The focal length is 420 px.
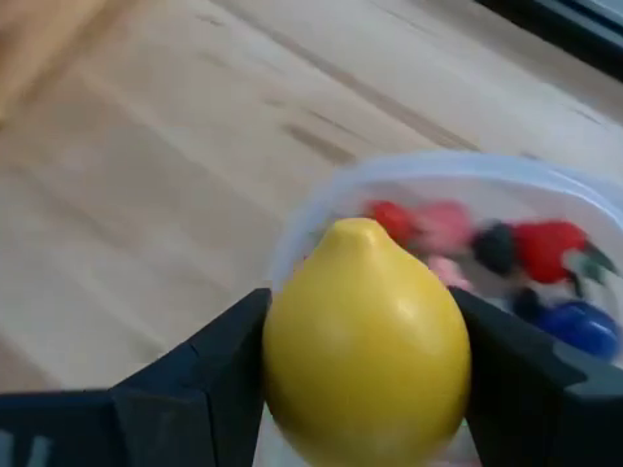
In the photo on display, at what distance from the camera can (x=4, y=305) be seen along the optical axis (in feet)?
0.750

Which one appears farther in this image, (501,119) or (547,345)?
(501,119)

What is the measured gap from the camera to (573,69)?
0.246 meters

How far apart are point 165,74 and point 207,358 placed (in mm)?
236

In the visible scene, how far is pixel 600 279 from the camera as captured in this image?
0.599 ft

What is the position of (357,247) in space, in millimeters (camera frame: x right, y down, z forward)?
(9, 3, 80)

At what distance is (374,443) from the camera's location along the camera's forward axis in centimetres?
7.2

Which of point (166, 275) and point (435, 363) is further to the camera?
point (166, 275)

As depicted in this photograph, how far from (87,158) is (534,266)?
24.7 cm

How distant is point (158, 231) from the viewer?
234mm

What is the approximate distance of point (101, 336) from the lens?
0.221m

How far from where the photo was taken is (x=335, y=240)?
0.082m

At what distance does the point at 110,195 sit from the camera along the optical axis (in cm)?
24.2

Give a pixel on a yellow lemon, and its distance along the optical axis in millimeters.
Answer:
[367,340], 72 millimeters

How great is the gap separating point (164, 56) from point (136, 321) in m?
0.161

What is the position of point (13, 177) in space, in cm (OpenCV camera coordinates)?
(-17.3, -3.3, 24.9)

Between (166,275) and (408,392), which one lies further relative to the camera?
(166,275)

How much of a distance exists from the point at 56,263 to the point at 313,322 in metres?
0.210
